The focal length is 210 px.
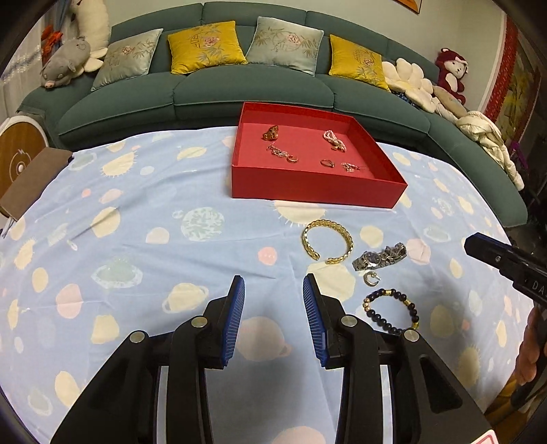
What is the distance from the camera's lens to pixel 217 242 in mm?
218

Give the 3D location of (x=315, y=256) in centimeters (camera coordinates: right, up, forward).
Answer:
(4.3, -2.8, 21.9)

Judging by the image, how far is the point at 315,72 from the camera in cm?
101.8

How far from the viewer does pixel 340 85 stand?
869mm

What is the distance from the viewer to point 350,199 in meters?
0.27

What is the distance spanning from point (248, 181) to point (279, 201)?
0.05 m

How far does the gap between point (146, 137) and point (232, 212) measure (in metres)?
0.28

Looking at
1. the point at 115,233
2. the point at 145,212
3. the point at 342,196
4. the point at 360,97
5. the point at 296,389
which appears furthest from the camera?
the point at 360,97

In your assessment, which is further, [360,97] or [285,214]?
[360,97]

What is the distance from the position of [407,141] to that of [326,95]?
0.60m

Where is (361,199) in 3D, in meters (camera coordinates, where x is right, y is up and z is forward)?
(0.120, 0.041, 0.272)

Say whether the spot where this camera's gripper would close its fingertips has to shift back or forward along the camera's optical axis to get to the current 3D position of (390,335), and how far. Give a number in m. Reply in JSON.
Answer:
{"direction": "back", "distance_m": 0.059}

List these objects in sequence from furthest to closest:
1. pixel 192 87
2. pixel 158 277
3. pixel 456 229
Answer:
pixel 192 87
pixel 456 229
pixel 158 277

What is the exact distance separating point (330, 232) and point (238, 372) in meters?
0.18

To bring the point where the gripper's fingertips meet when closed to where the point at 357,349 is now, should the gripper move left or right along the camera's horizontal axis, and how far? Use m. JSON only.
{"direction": "right", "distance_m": 0.029}

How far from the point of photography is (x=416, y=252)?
0.24 m

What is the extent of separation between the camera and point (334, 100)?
0.82 meters

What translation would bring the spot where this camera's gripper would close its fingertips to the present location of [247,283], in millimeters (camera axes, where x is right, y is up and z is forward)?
(-25, -16, 64)

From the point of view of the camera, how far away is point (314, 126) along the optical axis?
0.42 metres

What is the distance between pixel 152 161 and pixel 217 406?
0.34m

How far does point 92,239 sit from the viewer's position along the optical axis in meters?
0.19

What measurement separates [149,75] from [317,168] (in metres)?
1.09

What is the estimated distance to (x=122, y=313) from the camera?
5.77 inches

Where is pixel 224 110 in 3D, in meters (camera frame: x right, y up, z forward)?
(-0.207, 0.494, 0.759)

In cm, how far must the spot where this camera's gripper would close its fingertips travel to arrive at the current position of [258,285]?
6.8

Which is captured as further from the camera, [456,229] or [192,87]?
[192,87]

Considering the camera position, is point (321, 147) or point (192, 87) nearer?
point (321, 147)
